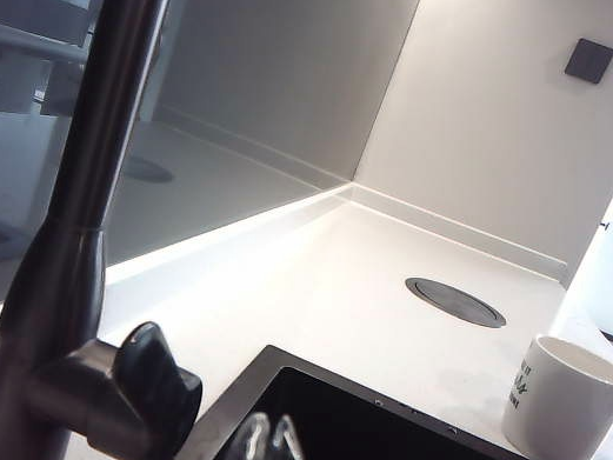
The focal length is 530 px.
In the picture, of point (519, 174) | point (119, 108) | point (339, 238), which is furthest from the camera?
point (519, 174)

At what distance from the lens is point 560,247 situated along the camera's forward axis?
1371 mm

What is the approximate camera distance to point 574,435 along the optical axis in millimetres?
448

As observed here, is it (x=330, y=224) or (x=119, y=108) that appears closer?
(x=119, y=108)

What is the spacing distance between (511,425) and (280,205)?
0.523 meters

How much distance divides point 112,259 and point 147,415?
290 millimetres

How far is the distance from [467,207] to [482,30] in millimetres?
452

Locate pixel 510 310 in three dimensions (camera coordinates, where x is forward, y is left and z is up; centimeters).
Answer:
(95.3, -36.6, -14.4)

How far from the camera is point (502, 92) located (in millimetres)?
1345

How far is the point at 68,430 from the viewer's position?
0.781 ft

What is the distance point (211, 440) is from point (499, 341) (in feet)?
1.756

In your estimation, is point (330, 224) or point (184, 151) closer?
point (184, 151)

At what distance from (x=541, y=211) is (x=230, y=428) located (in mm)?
1216

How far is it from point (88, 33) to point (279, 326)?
342mm

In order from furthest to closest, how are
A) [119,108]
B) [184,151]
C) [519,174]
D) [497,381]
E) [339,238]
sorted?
[519,174] > [339,238] > [497,381] > [184,151] > [119,108]

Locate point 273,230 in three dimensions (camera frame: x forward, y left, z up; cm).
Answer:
(82.3, 5.1, 0.0)

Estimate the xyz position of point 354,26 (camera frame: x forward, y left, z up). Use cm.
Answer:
(93.4, -8.5, 35.7)

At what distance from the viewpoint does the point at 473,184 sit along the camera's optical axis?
4.604 feet

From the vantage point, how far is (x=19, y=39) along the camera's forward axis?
0.283 metres

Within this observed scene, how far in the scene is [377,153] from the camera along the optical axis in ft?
4.791

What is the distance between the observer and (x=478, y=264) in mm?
1282

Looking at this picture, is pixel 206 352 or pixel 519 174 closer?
pixel 206 352

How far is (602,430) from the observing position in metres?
0.451
